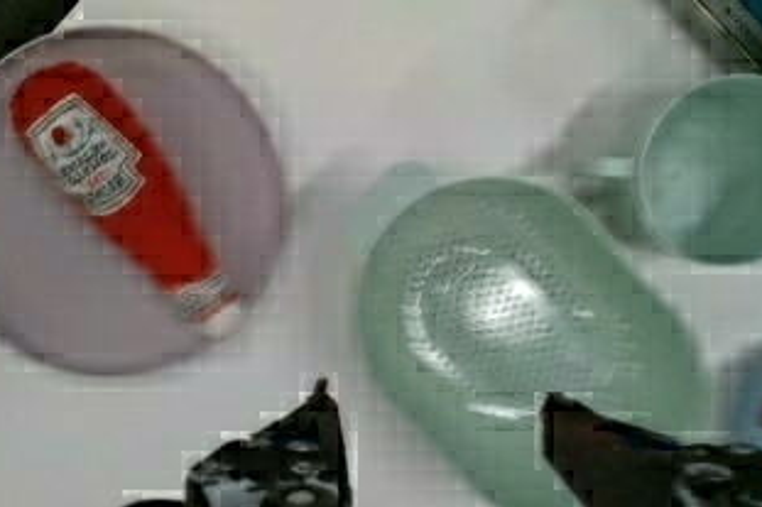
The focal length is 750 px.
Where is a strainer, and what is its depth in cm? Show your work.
Pixel: (579, 336)
Opposite edges: (422, 427), (621, 261)
Apparent size = √((621 − 422)² + (427 − 261)²) = 259 px
Real size ≈ 17.9 cm
Depth = focal length × real size / apparent size = 750 × 17.9 / 259 = 51.8 cm
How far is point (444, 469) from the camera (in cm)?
55.9
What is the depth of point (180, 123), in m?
0.535
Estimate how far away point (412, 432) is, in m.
0.558
